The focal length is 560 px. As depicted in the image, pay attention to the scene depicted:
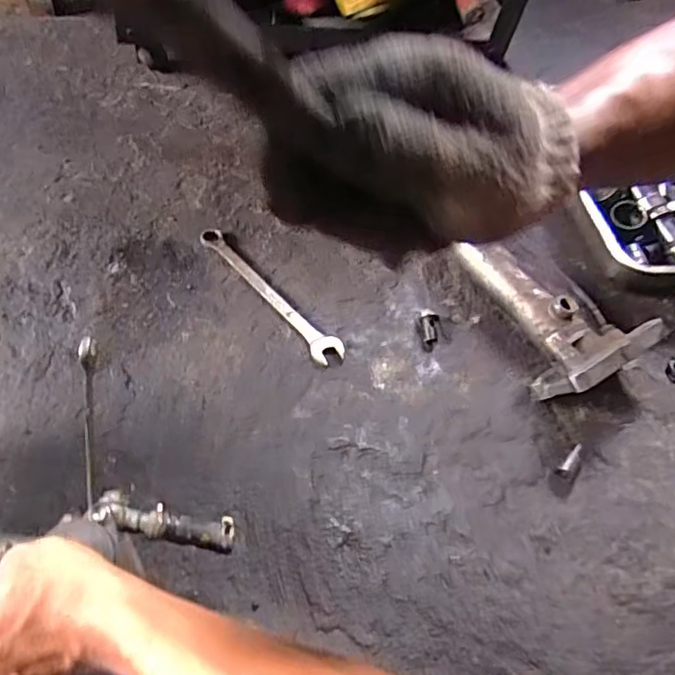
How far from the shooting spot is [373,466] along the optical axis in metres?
0.583

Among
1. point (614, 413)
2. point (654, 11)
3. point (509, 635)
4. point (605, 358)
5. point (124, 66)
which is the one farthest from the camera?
point (654, 11)

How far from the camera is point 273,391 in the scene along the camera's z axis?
0.611 m

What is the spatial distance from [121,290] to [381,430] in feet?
1.139

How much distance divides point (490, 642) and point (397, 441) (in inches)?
7.43

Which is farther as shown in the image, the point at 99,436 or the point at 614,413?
the point at 614,413

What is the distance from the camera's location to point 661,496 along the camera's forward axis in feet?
2.041

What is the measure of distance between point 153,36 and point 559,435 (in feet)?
2.735

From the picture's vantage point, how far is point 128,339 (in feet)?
2.013

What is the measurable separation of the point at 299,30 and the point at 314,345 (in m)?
0.550

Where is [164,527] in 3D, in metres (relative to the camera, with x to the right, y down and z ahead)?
(-0.142, 0.149, 0.442)

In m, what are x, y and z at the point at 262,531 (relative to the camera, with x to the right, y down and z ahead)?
(-0.076, 0.179, 0.531)

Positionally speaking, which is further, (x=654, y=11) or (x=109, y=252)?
(x=654, y=11)

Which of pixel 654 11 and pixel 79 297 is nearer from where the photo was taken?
pixel 79 297

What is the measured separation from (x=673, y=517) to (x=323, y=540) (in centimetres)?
35.3

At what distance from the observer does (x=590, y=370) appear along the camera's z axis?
58.7 centimetres

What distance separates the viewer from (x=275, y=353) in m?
0.636

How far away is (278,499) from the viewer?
1.802ft

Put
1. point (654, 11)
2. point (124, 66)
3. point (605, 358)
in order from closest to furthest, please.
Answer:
point (605, 358) → point (124, 66) → point (654, 11)

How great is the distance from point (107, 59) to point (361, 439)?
0.785 m

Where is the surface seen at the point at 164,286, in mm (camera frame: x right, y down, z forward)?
(-219, -67, 665)

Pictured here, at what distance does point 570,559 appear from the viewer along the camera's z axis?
0.571 m

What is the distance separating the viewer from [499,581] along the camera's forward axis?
0.546 meters
